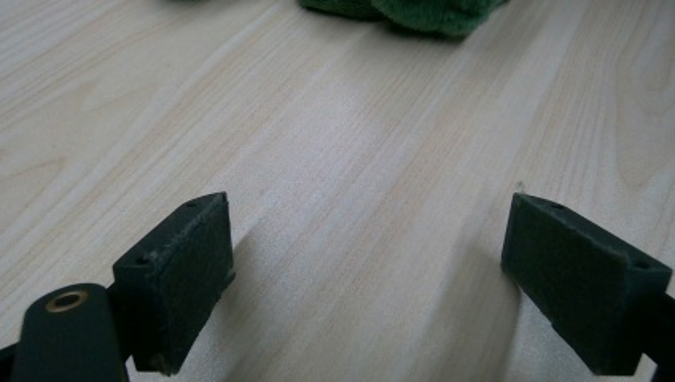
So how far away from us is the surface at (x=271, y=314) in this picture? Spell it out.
ninety-seven millimetres
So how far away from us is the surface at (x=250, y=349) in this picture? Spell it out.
ninety-three millimetres
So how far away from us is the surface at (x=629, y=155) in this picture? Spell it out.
one hundred twenty-two millimetres
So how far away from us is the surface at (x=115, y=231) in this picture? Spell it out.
one hundred eight millimetres
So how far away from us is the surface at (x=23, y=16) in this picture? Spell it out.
one hundred fifty-six millimetres
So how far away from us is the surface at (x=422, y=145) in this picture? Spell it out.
one hundred twenty-four millimetres
